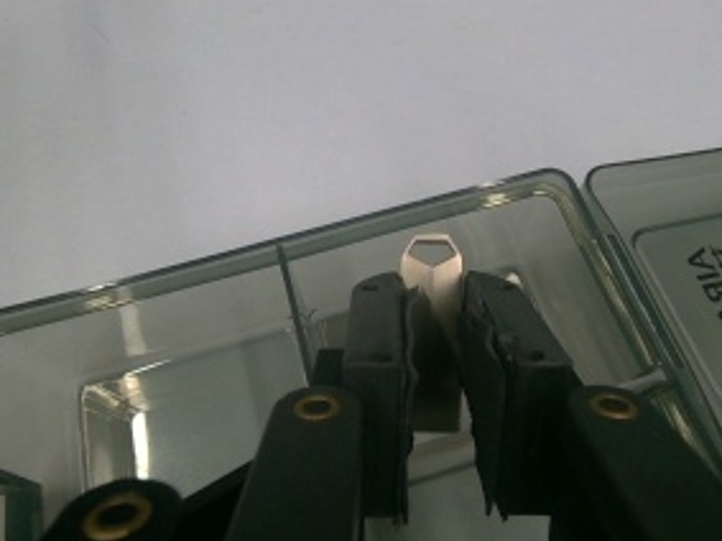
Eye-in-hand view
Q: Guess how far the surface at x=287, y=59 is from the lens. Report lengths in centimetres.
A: 19.7 cm
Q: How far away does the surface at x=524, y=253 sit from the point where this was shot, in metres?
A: 0.147 m
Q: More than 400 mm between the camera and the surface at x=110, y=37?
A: No
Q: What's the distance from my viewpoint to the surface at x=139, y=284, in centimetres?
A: 11.6 cm
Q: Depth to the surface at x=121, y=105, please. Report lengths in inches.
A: 7.5 in
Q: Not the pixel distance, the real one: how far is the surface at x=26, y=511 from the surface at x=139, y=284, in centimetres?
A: 5.2 cm
